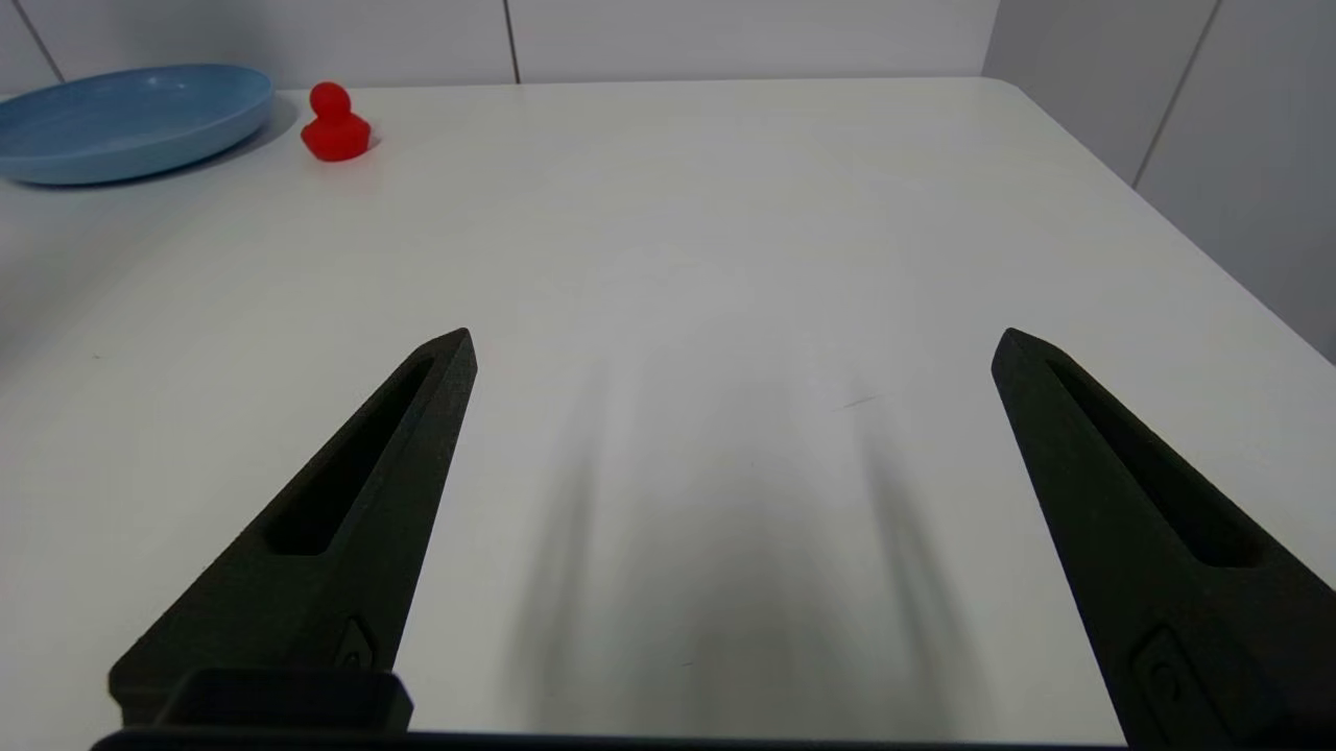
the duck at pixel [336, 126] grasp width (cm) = 3.8
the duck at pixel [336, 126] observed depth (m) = 0.444
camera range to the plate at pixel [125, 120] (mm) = 505
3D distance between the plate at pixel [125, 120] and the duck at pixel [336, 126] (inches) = 7.9
